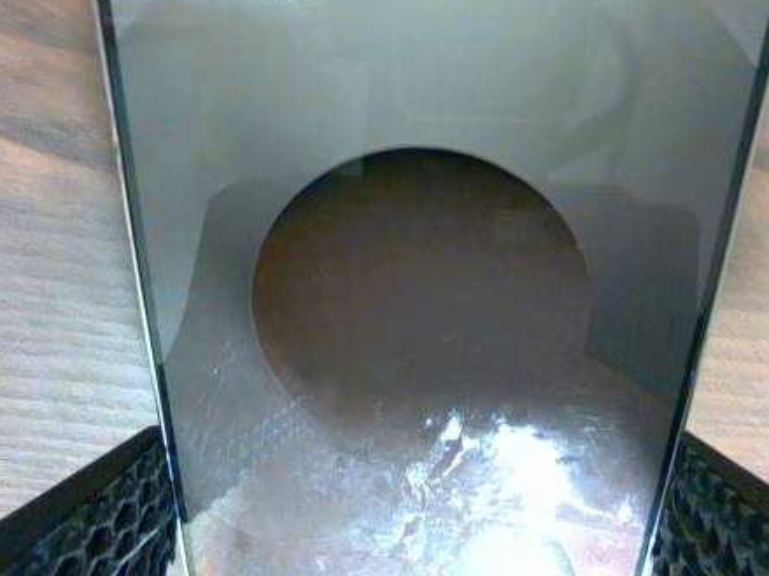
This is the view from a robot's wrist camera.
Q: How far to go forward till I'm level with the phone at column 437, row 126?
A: about 0.4 in
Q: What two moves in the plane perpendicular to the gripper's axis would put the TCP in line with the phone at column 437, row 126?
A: right 0.1 in, then up 2.1 in
